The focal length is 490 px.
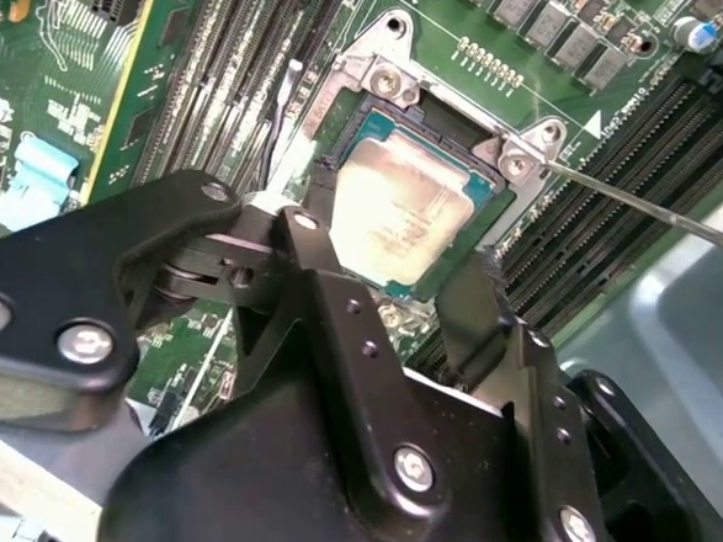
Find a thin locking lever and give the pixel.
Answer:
(657, 208)

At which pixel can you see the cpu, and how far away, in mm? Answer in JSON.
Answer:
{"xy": [400, 213], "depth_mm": 155}

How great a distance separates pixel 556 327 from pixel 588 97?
0.084 meters

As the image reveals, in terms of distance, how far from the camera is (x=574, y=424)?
0.293 feet

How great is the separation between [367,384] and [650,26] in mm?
127

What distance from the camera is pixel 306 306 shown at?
87 millimetres

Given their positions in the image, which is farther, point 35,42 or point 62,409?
point 35,42

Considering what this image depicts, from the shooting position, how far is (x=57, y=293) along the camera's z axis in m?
0.064

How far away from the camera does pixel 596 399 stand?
10.8cm

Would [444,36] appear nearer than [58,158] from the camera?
Yes

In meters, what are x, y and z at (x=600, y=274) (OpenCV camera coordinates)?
(0.084, 0.001, 0.172)

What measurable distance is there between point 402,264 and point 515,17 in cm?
7.9

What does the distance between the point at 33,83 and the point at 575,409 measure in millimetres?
170

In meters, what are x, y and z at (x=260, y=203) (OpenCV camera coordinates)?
(-0.025, -0.016, 0.119)

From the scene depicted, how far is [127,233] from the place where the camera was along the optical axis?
0.262ft

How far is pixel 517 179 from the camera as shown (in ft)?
0.494

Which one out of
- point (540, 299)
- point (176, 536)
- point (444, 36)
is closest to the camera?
point (176, 536)

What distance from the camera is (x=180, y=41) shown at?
130 mm

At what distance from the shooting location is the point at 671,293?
6.48 inches
